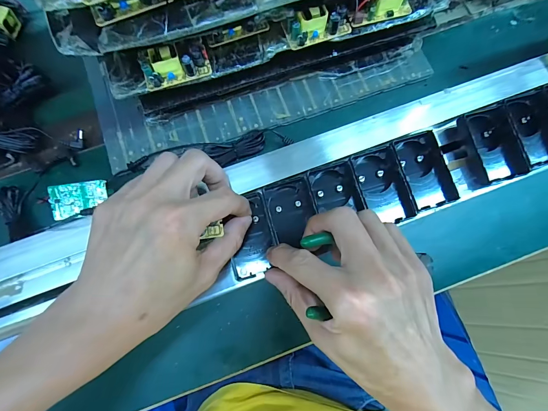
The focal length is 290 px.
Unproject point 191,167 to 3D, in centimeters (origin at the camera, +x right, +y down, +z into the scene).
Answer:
(-5.9, -2.7, 20.8)

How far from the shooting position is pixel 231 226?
243 millimetres

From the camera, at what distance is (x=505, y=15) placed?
1.252 ft

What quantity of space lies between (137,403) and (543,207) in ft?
1.659

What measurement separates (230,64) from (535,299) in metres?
0.519

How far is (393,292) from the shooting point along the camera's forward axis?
18.1cm

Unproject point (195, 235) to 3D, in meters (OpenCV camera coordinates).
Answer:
(-0.051, 0.019, 0.187)

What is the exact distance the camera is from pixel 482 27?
0.379 meters

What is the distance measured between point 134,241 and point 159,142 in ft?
0.639

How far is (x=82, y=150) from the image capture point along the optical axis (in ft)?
1.126

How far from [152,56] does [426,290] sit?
0.304 metres

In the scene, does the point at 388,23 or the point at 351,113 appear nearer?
the point at 388,23

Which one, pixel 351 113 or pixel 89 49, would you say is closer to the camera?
pixel 89 49

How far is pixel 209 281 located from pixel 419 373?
0.154m

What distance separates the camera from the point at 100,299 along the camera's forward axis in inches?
6.89

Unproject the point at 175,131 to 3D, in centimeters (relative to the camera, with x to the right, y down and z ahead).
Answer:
(-11.7, -8.7, 34.3)

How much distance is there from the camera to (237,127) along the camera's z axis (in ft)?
1.122

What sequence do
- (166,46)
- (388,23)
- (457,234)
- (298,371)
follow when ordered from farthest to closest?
1. (298,371)
2. (457,234)
3. (388,23)
4. (166,46)

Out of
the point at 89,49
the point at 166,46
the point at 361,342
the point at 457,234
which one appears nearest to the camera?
the point at 361,342

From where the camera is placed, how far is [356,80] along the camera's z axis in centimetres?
35.3

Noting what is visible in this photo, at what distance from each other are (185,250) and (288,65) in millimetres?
238

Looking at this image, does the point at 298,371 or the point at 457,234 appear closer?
the point at 457,234

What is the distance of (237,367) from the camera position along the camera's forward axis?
314 mm
